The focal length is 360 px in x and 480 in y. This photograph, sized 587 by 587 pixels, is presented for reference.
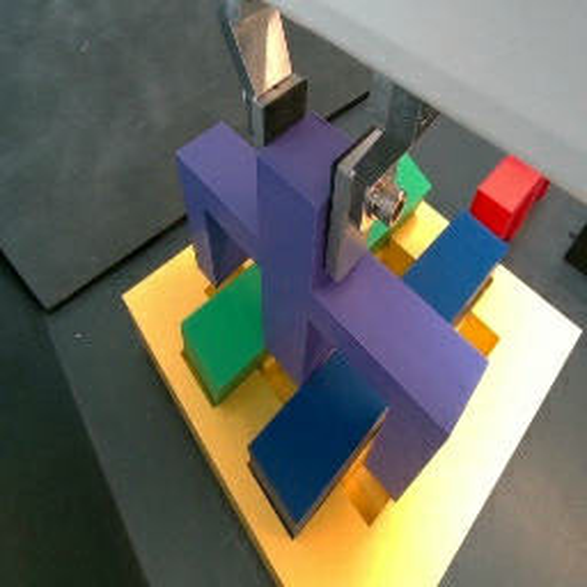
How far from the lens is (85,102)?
1.046ft

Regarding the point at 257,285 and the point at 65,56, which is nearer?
the point at 257,285

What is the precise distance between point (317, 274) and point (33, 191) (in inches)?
11.25

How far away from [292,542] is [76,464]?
0.148m

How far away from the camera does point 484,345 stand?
0.255 m

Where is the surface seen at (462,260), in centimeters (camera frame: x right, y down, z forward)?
(11.7, -1.8, 23.9)

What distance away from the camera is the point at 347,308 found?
14.2cm

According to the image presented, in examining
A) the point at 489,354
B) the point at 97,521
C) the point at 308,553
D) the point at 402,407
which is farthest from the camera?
the point at 489,354

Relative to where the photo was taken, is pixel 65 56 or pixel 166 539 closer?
pixel 166 539

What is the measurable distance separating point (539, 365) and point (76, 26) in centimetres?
41.8

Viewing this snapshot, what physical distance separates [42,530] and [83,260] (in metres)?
0.197

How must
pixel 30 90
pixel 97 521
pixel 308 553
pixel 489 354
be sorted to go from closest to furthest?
pixel 308 553 → pixel 97 521 → pixel 489 354 → pixel 30 90

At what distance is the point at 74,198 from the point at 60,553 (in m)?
0.228

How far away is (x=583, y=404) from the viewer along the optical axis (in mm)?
277

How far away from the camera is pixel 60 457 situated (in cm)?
22.1

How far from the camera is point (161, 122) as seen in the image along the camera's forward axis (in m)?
0.351

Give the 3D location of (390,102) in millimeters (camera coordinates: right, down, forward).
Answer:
(29, -40, 99)

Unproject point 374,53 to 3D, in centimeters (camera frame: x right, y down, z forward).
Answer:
(1.8, -3.8, 7.4)

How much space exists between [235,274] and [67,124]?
0.619 feet

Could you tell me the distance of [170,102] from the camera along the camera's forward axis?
13.94 inches

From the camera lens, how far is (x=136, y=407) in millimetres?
277

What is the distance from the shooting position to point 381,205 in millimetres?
112

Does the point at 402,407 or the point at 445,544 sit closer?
the point at 402,407
